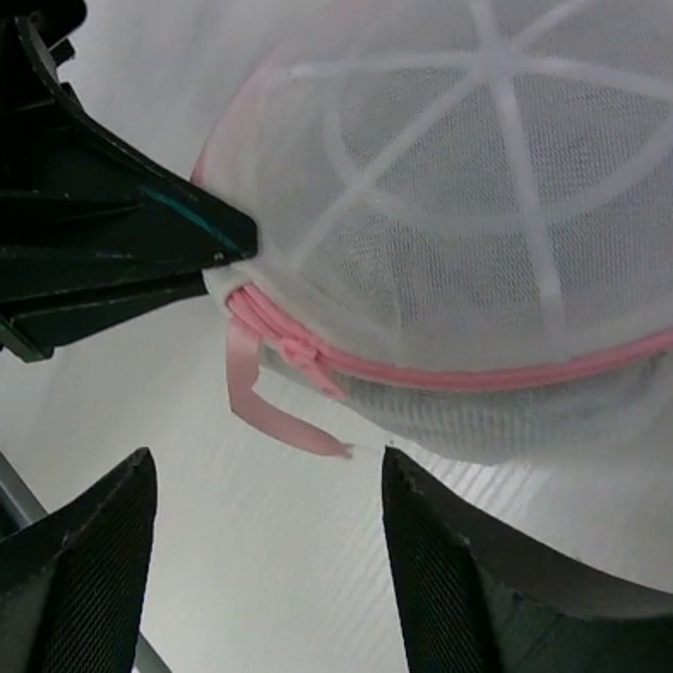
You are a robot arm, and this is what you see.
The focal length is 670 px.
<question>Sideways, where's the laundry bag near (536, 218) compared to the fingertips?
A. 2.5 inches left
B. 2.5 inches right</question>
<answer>B</answer>
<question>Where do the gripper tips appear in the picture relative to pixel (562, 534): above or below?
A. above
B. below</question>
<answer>A</answer>
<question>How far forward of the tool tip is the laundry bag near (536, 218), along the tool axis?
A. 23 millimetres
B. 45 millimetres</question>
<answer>B</answer>
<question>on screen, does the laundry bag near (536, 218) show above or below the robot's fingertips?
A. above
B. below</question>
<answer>A</answer>
